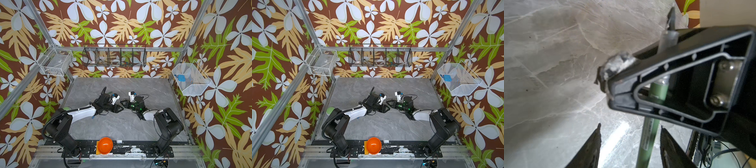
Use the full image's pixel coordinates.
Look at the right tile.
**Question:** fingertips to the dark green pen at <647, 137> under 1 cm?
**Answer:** No

